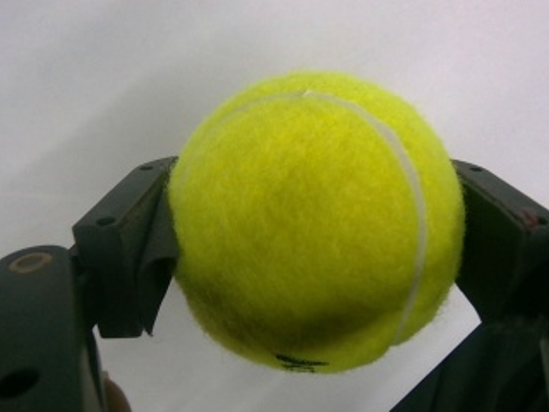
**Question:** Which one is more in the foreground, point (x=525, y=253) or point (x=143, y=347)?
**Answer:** point (x=525, y=253)

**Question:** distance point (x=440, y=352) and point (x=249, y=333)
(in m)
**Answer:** 0.165

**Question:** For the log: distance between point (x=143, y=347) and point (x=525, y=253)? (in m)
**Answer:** 0.147

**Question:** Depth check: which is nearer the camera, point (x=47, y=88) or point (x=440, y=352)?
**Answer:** point (x=47, y=88)

